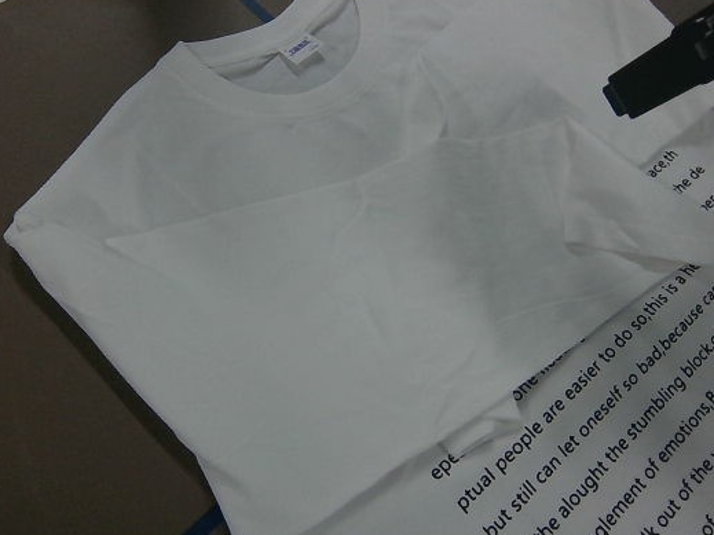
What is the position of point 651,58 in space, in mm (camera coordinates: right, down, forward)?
(147, -105, 324)

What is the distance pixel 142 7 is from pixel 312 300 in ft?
0.921

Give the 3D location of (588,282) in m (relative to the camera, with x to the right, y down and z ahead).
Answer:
(0.160, 0.011, 0.446)

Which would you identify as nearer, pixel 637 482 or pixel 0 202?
pixel 637 482

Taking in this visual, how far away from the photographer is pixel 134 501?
1.175 feet

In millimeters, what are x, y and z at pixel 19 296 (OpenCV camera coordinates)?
(-213, 18, 399)

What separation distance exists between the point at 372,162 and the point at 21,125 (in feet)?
0.822

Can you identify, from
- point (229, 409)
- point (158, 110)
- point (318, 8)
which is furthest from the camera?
point (318, 8)

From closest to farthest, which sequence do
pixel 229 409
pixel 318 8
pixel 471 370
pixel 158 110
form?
1. pixel 229 409
2. pixel 471 370
3. pixel 158 110
4. pixel 318 8

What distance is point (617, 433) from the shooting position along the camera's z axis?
1.334ft

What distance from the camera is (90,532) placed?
34.9 cm

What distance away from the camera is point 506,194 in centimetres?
46.9

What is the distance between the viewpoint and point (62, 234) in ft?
1.364

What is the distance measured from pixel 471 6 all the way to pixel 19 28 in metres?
0.361

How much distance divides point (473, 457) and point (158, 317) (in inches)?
8.42

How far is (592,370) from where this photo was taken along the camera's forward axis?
0.418 meters

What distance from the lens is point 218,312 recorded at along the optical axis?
0.408 metres

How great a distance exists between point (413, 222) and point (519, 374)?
0.413 ft

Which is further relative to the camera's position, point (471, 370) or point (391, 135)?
point (391, 135)

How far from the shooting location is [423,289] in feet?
1.410

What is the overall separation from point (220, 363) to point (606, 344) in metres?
0.251

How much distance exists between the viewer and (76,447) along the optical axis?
366 mm

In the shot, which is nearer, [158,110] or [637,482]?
[637,482]
